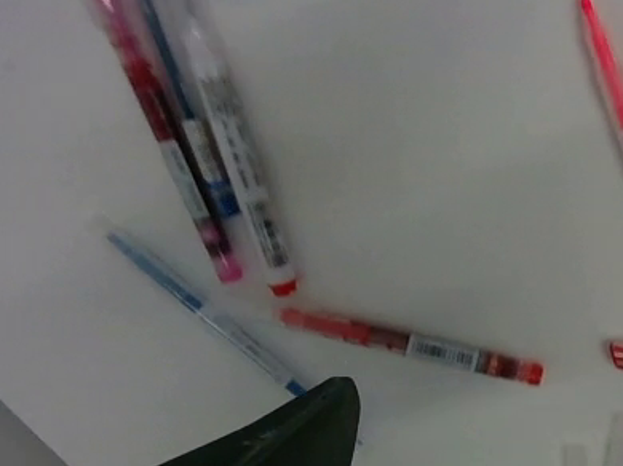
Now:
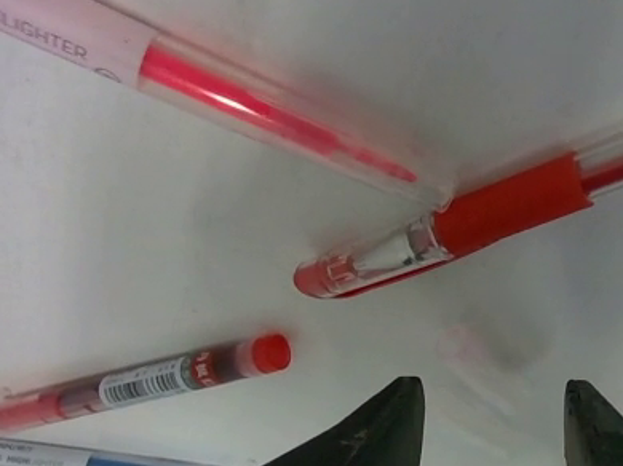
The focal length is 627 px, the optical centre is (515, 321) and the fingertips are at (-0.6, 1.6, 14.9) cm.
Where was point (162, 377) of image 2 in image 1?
[463, 354]
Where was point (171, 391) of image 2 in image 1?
[461, 365]
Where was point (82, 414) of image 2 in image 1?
[379, 347]
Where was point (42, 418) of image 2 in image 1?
[344, 336]
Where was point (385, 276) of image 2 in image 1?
out of view
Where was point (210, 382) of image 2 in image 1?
[492, 372]
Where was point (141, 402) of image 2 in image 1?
[429, 361]
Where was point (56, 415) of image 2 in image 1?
[359, 339]
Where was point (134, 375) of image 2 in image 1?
[440, 344]
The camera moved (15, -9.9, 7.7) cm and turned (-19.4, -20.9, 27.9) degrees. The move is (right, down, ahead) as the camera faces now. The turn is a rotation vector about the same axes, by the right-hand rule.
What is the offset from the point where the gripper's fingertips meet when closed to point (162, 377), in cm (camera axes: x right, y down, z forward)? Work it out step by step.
Same point in image 1: (463, 354)
Lens distortion: small
With the camera's turn undone = (463, 354) rotated by (19.4, 20.9, -27.9) degrees = (661, 104)
Disparity in x = 661 - 162 = 499 px
Pixels from centre = 661 - 515 = 146 px
Depth = (focal length * move right - pixels from centre * move ahead) / disparity = (627 * 15 - 146 * 7.7) / 499 = (9405 - 1124.2) / 499 = 8280.8 / 499 = 16.6 cm
Right of the camera ≈ -9.5 cm
Down from the camera ≈ 1.5 cm
Offset = (right, down, depth) - fingertips = (-9.5, 1.5, 16.6) - (-0.6, 1.6, 14.9) = (-8.9, -0.1, 1.7) cm
Would closing now pinch that exact spot? no
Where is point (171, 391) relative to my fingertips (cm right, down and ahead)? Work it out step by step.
Same point in image 1: (461, 365)
Lens distortion: small
With the camera's turn undone = (461, 365) rotated by (19.4, 20.9, -27.9) degrees = (664, 116)
Disparity in x = 664 - 171 = 493 px
Pixels from centre = 664 - 515 = 149 px
Depth = (focal length * move right - pixels from centre * move ahead) / disparity = (627 * 15 - 149 * 7.7) / 493 = (9405 - 1147.3) / 493 = 8257.7 / 493 = 16.7 cm
Right of the camera = (x - centre x) * depth / focal length = (171 - 515) * 16.7 / 627 = -9.2 cm
Down from the camera = (y - centre y) * depth / focal length = (391 - 321) * 16.7 / 627 = 1.9 cm
Offset = (right, down, depth) - fingertips = (-9.2, 1.9, 16.7) - (-0.6, 1.6, 14.9) = (-8.6, 0.3, 1.8) cm
Would closing now pinch that exact spot? no
